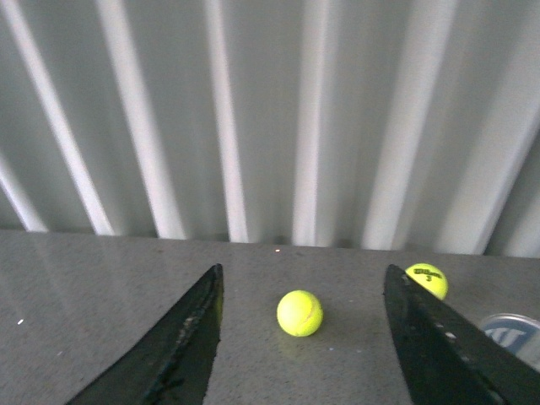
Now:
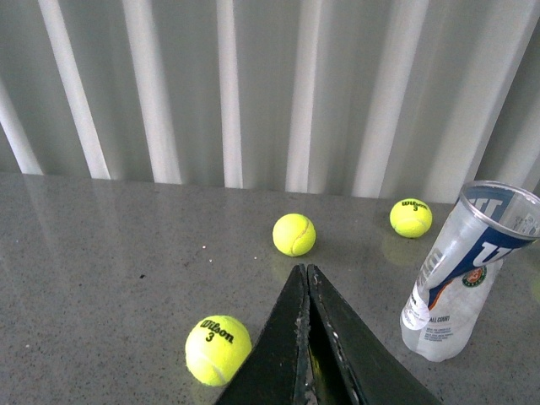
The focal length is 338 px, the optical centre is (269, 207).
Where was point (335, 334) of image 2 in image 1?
on the gripper
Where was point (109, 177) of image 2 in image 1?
[113, 233]
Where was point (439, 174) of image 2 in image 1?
[454, 226]
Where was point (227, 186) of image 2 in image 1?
[232, 240]
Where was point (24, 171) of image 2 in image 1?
[29, 229]
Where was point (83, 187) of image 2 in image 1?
[86, 248]
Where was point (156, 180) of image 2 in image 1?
[160, 236]
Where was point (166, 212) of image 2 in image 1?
[170, 278]
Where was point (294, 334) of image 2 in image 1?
on the gripper
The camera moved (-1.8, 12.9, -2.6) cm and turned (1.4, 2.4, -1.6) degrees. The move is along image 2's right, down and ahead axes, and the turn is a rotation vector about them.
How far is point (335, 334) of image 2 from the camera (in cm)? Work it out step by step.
Match in image 1: it moves with the camera, so can't triangulate
Depth by eye: about 7.0 cm
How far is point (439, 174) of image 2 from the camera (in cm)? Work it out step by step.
Match in image 1: (454, 226)
Lens distortion: small
With the camera's turn undone = (454, 226) rotated by (-1.4, -2.4, 1.6) degrees = (436, 239)
Shift in y = 239 - 174 = 65 px
Pixels from centre = 239 - 207 = 32 px
Depth = (focal length * move down - pixels from centre * move ahead) / shift = (338 * 12.9 - 32 * (-2.6)) / 65 = (4360.2 - (-83.2)) / 65 = 4443.4 / 65 = 68.4 cm
